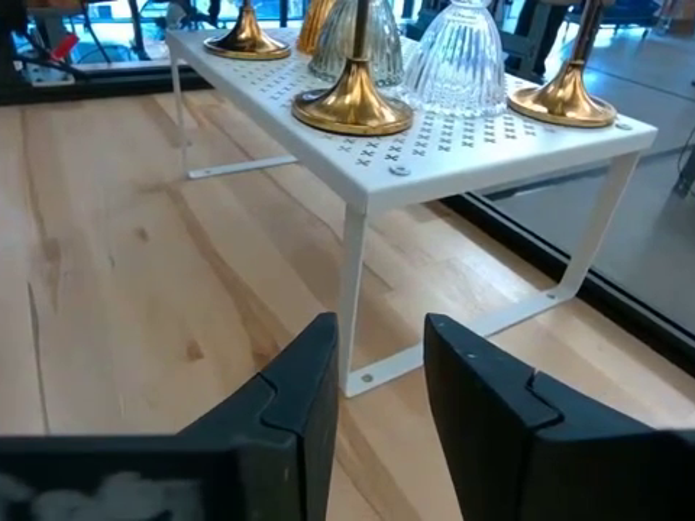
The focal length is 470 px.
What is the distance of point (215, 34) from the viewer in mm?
397

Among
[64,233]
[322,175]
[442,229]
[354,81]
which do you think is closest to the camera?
[322,175]

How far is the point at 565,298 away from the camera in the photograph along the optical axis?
0.366 metres

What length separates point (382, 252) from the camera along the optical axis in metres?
0.402

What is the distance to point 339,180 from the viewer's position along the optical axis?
0.206 meters

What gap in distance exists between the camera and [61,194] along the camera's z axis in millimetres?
431

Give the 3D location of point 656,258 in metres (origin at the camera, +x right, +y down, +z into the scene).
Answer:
(1.315, -0.009, 1.983)

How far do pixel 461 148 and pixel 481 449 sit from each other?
183mm

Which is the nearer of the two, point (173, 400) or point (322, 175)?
point (322, 175)

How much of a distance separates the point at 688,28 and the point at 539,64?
325.3cm

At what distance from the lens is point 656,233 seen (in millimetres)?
2146

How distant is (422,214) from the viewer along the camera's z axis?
1.508 ft

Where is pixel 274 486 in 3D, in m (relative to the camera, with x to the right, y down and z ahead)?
(-0.007, 0.020, 0.042)

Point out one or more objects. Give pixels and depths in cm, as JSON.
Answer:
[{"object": "table", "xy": [58, 248], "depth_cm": 36.6}]

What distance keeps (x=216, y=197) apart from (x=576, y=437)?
432 mm

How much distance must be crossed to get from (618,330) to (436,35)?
0.245 meters

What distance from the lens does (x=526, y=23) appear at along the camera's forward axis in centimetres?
323.7

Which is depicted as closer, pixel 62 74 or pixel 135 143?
pixel 135 143
